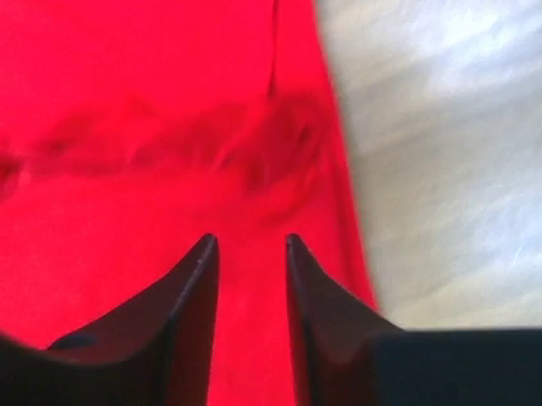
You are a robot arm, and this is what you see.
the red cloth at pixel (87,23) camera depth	21.6 cm
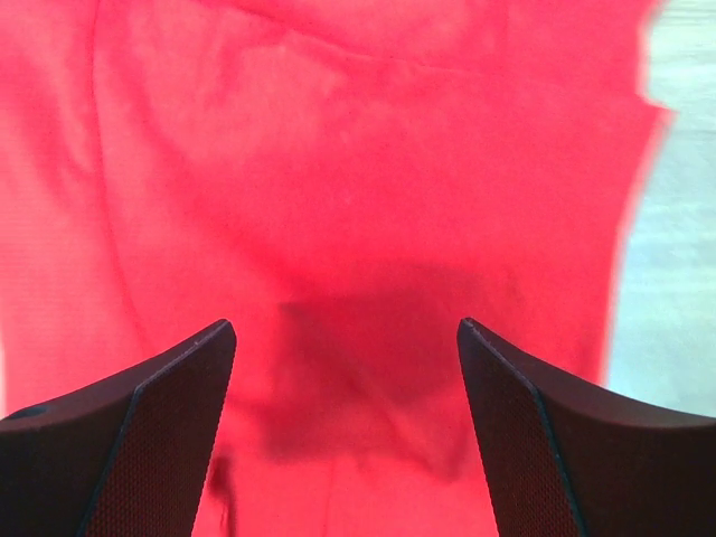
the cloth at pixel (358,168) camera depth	17.4 cm
